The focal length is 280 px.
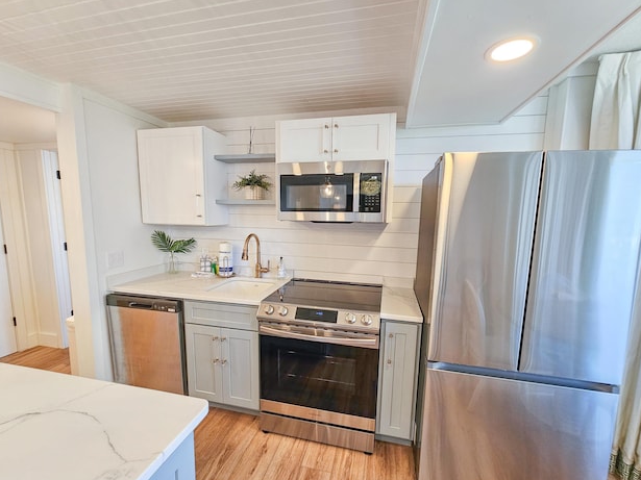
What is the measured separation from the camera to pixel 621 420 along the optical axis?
164 centimetres

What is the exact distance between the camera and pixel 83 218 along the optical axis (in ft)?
6.61

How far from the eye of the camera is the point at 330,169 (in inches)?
76.9

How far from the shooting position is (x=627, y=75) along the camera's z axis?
1.54 meters

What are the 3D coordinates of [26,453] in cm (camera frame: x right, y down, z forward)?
(-71, 51, 68)

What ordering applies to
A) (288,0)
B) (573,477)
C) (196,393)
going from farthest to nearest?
1. (196,393)
2. (573,477)
3. (288,0)

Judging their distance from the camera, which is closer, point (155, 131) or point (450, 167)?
point (450, 167)

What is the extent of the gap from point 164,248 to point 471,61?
9.13 ft

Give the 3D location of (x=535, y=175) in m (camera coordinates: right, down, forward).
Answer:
(0.98, -0.30, 1.25)

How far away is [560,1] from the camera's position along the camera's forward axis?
2.92 ft

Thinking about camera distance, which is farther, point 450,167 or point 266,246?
point 266,246

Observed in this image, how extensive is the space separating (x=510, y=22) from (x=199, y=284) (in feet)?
7.96

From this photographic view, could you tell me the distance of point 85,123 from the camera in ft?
6.63

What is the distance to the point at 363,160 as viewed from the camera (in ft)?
6.29

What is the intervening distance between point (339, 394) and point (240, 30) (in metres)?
2.11

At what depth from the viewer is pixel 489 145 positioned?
80.9 inches

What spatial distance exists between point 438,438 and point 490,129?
2.08m

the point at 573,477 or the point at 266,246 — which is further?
the point at 266,246

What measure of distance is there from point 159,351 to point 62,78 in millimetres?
1997

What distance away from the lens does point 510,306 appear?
1.32m

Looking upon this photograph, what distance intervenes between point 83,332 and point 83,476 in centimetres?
200

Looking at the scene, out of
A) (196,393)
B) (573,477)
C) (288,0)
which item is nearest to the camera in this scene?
(288,0)

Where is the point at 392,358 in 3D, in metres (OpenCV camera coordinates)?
(0.46, 0.75, 1.74)
